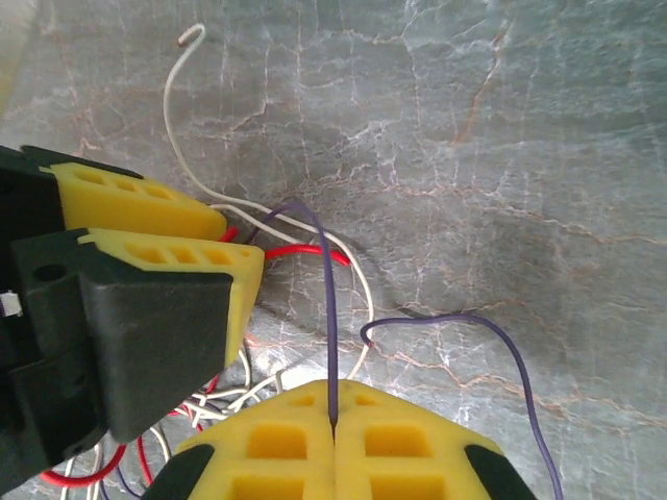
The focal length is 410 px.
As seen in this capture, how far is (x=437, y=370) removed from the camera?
0.139 m

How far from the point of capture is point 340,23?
5.88 inches

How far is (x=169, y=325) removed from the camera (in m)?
0.104

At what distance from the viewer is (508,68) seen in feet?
0.421

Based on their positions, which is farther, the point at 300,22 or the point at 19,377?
the point at 300,22

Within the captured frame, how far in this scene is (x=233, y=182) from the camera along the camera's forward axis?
168mm

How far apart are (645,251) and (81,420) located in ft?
0.531

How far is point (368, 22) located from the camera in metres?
0.145

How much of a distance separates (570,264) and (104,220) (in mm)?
148

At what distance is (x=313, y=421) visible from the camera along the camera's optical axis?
2.80 inches

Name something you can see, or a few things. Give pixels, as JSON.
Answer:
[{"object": "purple wire", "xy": [330, 314]}]

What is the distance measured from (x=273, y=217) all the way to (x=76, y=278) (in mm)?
82

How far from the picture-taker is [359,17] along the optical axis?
14.7cm

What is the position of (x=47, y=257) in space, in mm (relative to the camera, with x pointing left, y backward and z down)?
(65, -91, 3)

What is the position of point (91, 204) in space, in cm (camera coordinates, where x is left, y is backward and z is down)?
(7.8, -12.8, -1.3)

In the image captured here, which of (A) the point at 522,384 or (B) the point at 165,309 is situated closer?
(B) the point at 165,309

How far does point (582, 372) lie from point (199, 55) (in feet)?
0.613

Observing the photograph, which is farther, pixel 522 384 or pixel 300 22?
pixel 300 22
